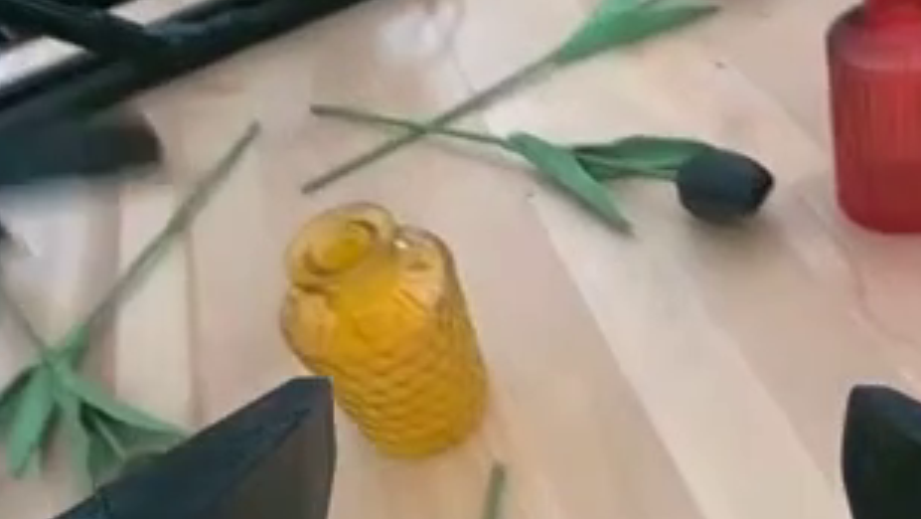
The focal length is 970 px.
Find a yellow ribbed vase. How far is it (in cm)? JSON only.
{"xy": [377, 329], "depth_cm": 35.5}
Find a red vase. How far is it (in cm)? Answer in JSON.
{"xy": [907, 37], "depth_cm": 36.7}
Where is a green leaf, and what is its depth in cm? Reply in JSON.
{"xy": [543, 153], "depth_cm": 52.2}
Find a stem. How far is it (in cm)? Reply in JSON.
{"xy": [496, 472], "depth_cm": 39.2}
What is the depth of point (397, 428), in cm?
38.8
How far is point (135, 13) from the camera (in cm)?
84.1
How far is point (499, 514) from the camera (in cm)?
37.7
